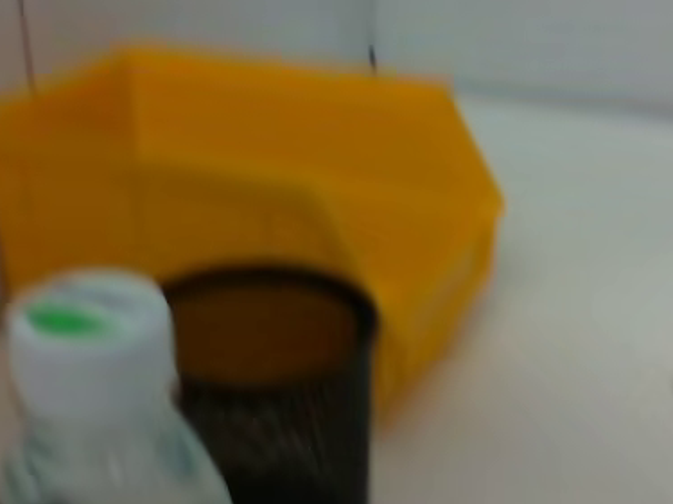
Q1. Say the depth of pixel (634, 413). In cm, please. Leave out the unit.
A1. 48.3

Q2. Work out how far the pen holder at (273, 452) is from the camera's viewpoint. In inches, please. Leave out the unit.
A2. 13.0

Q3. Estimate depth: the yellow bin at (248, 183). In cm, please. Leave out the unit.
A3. 42.5

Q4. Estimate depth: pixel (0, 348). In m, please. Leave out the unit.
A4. 0.528

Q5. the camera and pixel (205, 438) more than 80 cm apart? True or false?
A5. False

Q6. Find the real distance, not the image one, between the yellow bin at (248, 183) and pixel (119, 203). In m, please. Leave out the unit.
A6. 0.070

